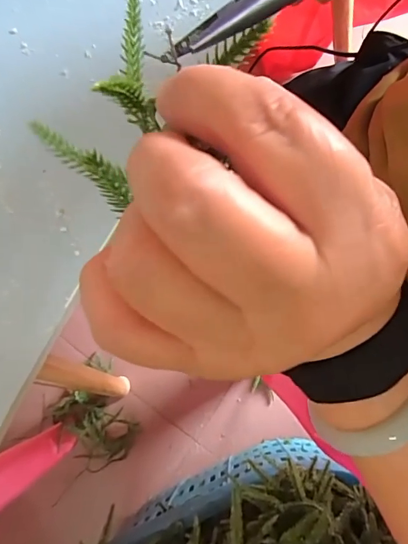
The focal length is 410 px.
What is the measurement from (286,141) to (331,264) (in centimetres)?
3.0

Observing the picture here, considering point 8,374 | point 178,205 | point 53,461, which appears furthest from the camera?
point 53,461

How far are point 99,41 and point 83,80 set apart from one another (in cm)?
2.8

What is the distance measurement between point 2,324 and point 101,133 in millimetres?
113

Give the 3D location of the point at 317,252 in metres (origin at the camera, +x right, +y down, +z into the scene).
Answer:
(0.026, -0.005, 0.093)

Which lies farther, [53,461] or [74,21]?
[53,461]

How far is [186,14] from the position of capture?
231 millimetres

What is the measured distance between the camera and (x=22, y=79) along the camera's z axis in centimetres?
23.2

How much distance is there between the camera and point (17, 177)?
8.89 inches

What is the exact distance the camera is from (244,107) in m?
0.09

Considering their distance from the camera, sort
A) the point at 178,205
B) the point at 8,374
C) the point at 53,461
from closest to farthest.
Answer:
the point at 178,205 → the point at 8,374 → the point at 53,461

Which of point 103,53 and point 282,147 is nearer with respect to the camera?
point 282,147

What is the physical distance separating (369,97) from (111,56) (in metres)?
0.23

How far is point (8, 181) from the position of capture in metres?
0.23

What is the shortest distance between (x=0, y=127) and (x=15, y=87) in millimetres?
26

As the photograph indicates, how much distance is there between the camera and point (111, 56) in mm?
233

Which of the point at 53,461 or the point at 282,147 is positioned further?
the point at 53,461

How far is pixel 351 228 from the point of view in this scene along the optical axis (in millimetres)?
92

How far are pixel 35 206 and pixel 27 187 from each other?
1.2 centimetres

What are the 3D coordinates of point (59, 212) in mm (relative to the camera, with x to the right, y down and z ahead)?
(-78, -34, 223)

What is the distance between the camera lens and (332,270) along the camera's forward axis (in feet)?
0.31

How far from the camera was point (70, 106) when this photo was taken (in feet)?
0.75

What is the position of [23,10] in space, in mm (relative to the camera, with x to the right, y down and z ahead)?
(-112, -163, 234)
